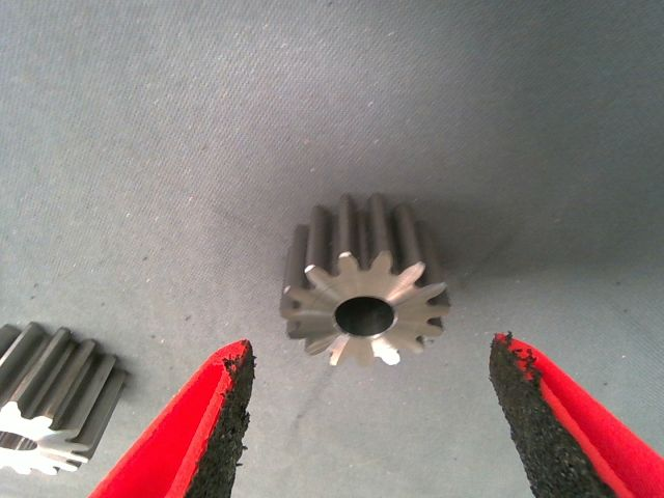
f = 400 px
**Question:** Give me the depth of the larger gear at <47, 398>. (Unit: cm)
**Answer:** 12.5 centimetres

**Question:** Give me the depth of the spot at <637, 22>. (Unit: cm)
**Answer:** 8.0 centimetres

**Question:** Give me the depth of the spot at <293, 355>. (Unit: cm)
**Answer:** 14.7 centimetres

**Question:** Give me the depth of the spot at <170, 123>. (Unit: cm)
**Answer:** 9.3 centimetres

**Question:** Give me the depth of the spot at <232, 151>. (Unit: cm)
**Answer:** 9.8 centimetres

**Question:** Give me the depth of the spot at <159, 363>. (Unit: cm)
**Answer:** 15.0 centimetres

